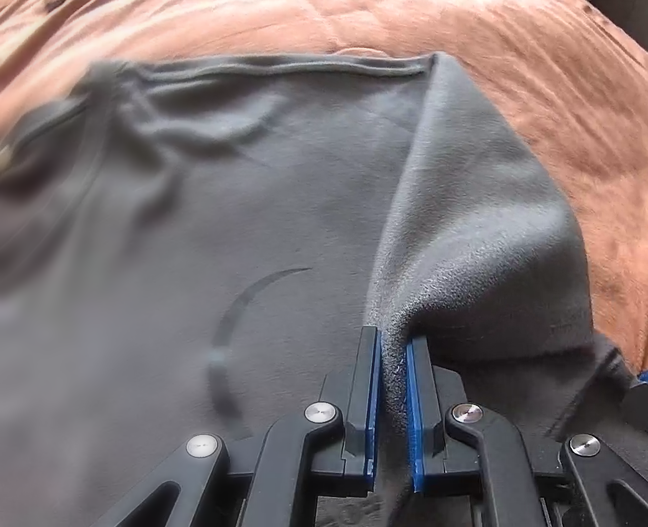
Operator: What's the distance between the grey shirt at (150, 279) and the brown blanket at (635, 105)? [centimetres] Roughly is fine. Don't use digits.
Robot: thirty-six centimetres
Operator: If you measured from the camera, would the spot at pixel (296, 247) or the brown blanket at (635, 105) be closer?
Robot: the spot at pixel (296, 247)
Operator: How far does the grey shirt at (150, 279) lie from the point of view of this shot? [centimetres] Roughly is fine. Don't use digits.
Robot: sixteen centimetres
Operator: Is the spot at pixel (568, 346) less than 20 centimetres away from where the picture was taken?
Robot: yes
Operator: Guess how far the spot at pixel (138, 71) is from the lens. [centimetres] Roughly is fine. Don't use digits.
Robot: nineteen centimetres
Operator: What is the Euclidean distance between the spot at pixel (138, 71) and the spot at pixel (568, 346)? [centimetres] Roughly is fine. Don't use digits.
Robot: twenty-seven centimetres
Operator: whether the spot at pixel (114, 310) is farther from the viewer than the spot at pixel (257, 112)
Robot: no
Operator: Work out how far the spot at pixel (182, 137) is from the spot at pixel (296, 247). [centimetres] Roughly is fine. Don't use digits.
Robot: nine centimetres
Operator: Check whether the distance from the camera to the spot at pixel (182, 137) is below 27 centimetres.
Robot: yes
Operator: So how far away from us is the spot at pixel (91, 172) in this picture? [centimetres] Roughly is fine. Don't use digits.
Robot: eighteen centimetres
